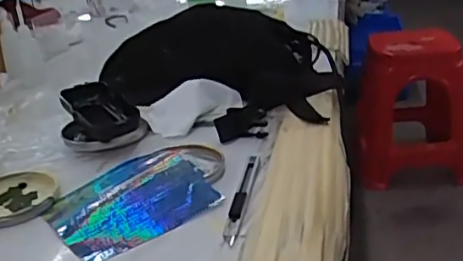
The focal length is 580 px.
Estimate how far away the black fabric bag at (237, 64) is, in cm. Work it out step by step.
Edges: (108, 57), (337, 80)
True span ≈ 28.7 cm
Span in pixels = √((337 - 108)² + (80 - 57)²) = 230 px
Depth = focal length × true span / span in pixels = 580 × 28.7 / 230 = 72.4 cm
